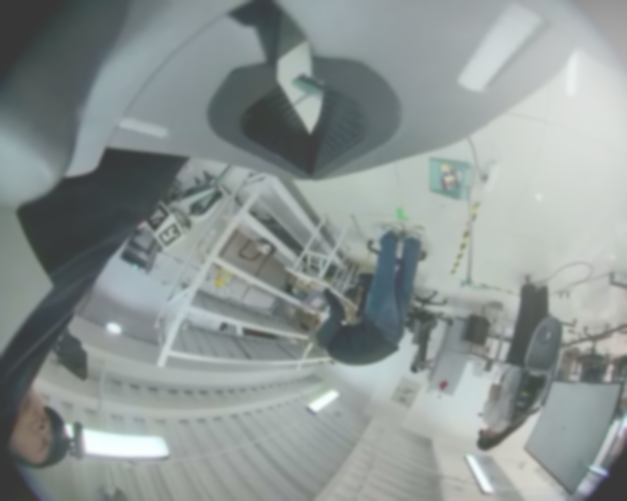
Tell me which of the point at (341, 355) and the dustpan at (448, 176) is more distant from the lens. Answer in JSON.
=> {"estimate": "point at (341, 355)"}
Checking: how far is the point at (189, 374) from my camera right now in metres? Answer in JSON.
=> {"estimate_m": 1.41}
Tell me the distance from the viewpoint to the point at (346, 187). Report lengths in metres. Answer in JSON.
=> {"estimate_m": 1.27}
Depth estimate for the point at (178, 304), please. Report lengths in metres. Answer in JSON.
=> {"estimate_m": 1.17}
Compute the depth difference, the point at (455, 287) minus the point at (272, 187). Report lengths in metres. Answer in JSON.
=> {"estimate_m": 0.26}
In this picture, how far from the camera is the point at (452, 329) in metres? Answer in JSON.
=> {"estimate_m": 2.43}
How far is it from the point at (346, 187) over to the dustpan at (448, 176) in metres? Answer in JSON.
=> {"estimate_m": 0.76}
